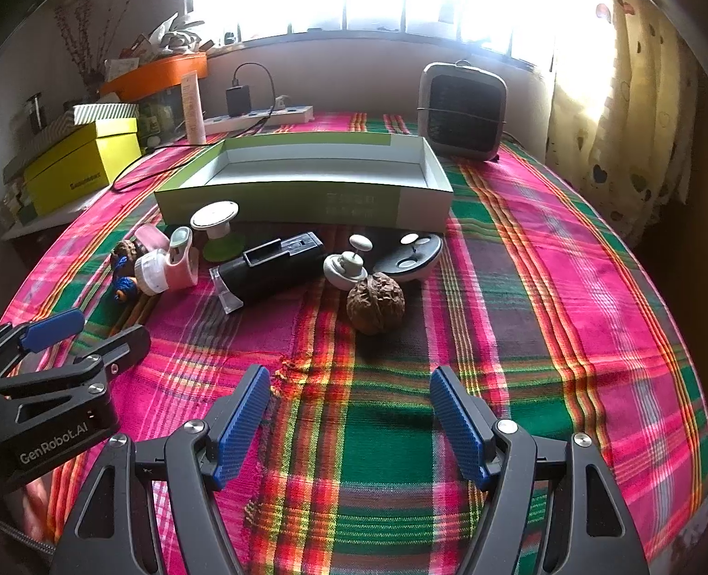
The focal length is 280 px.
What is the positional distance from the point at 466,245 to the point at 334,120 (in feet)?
1.44

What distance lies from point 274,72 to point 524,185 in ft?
2.05

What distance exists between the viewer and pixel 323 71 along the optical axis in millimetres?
534

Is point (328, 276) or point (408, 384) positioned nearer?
point (408, 384)

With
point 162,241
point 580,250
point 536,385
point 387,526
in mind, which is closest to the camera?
point 387,526

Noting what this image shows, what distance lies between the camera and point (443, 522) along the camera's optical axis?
7.6cm

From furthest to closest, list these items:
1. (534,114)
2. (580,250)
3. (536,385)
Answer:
(534,114)
(580,250)
(536,385)

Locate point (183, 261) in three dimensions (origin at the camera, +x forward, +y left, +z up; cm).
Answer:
(14.8, 10.3, 1.6)

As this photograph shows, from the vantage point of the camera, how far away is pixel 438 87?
0.28 metres

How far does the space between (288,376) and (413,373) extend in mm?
57

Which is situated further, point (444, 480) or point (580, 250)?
point (580, 250)

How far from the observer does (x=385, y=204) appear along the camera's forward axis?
0.19 m

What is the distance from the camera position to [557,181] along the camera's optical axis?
34.5cm

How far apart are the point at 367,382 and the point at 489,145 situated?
35.1 cm

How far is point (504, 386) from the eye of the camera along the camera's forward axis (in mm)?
118

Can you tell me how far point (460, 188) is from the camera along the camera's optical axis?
268 mm

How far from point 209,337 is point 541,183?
43.2 centimetres

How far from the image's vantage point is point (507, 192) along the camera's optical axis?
0.898 ft

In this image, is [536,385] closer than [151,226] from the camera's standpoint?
Yes

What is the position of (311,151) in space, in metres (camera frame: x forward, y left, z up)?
(0.300, 0.048, 0.158)

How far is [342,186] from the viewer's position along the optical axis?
18.3cm

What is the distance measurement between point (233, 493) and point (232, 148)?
1.143 feet

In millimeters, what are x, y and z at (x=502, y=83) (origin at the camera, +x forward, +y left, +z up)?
(259, -194, 267)
